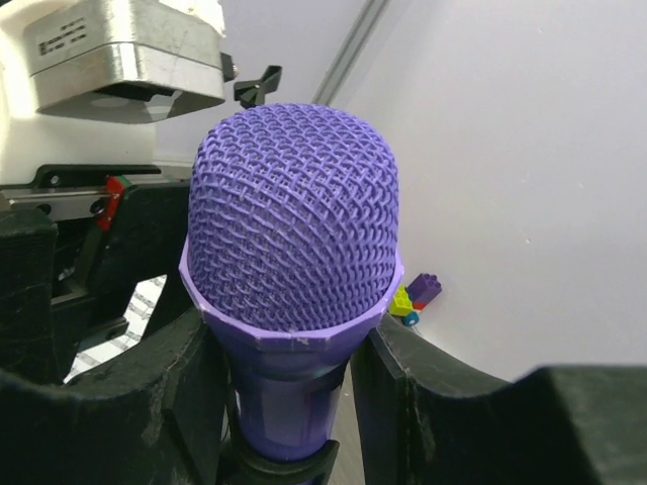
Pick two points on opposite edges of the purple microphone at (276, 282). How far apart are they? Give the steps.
Physical size ~ 4.8 cm
Edges: (184, 282), (398, 282)
Apparent size = 398 - 184 = 214 px
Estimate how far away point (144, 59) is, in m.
0.115
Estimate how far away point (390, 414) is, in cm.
8.4
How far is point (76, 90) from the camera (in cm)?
12.1
